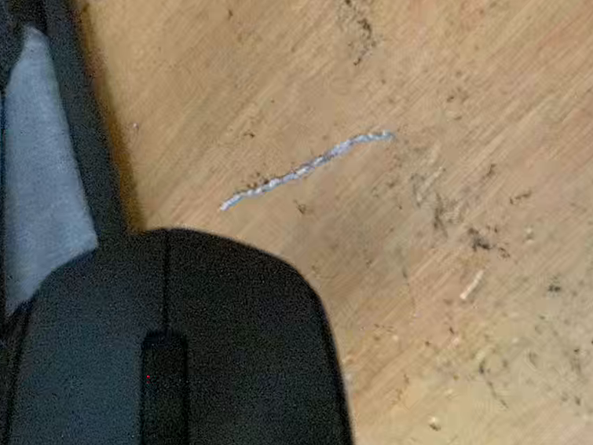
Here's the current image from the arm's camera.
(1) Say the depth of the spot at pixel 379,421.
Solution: Approximately 0.180m
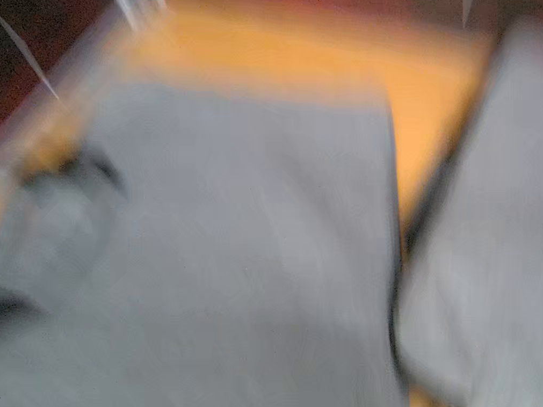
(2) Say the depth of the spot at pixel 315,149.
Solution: Approximately 0.345m
